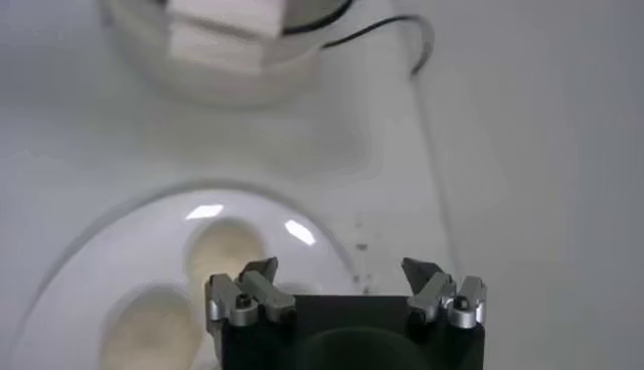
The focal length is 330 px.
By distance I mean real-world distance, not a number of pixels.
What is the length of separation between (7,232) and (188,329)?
0.185 meters

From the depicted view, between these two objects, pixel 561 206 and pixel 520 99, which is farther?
pixel 520 99

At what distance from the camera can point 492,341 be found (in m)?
0.426

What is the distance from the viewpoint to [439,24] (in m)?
0.554

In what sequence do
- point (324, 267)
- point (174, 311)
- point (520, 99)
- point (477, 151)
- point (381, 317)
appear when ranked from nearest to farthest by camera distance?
point (381, 317), point (174, 311), point (324, 267), point (520, 99), point (477, 151)

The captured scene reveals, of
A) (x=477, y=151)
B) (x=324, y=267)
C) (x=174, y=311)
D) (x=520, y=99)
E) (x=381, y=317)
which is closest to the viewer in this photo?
(x=381, y=317)

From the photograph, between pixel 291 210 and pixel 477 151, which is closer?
pixel 291 210

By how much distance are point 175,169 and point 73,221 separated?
105 millimetres

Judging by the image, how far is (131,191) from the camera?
339mm

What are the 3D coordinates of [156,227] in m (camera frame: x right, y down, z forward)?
(-0.171, 0.042, 0.332)

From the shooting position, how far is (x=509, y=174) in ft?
1.489

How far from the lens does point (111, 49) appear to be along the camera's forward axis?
0.372 meters

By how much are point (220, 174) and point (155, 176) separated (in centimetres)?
6.7

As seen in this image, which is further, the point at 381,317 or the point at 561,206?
the point at 561,206

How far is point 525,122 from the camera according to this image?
0.433 meters

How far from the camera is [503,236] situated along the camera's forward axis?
462 millimetres

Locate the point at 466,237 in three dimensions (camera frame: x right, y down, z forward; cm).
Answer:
(19.5, 7.1, 45.7)

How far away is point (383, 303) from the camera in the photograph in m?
0.159

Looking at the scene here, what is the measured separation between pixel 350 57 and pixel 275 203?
24.5 cm

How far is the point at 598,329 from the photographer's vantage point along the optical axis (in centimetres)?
34.9

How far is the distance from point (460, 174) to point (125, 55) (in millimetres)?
460

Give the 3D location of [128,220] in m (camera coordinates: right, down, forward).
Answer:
(-0.194, 0.034, 0.322)

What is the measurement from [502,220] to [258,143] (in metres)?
0.352
